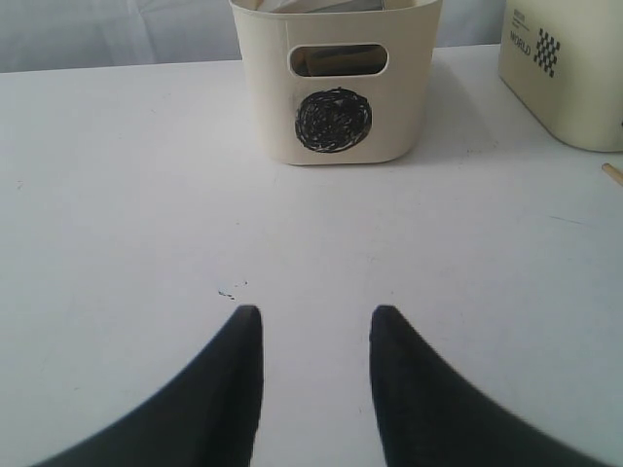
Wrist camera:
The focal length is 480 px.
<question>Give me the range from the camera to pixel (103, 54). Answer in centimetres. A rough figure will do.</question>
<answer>Pixel (103, 54) sits about 73 cm away.</answer>
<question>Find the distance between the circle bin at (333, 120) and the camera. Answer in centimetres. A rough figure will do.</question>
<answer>Maybe 42 cm.</answer>
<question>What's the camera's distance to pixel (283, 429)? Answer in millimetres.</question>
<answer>Close to 259 mm.</answer>
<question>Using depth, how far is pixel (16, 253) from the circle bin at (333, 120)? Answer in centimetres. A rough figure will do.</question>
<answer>The distance is about 28 cm.</answer>
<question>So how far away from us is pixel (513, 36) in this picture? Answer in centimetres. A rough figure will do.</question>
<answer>That's 54 cm.</answer>
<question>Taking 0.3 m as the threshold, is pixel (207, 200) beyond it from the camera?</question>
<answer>yes</answer>
